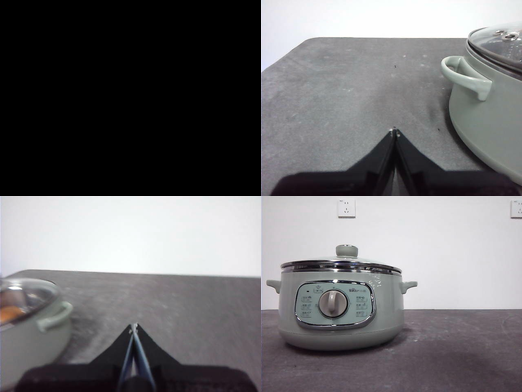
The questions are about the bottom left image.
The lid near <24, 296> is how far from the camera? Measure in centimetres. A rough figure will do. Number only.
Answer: 45
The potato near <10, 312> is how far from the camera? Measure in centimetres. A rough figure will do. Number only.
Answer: 38
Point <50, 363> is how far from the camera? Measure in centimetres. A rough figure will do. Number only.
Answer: 35
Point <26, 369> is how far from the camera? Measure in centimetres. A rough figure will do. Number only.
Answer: 32
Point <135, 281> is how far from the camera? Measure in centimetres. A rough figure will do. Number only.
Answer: 75
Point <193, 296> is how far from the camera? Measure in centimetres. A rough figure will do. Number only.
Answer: 60
